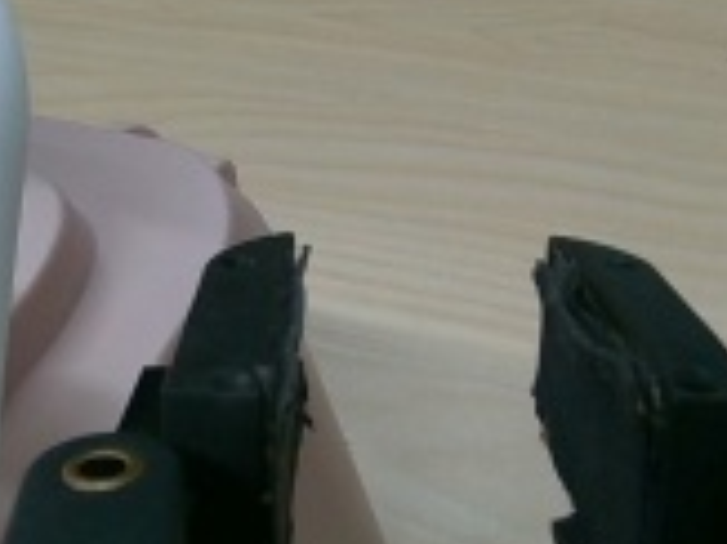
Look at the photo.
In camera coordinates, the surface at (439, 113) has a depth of 14.4 inches.
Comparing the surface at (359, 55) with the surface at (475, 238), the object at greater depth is the surface at (359, 55).
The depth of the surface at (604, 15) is 15.1 inches.
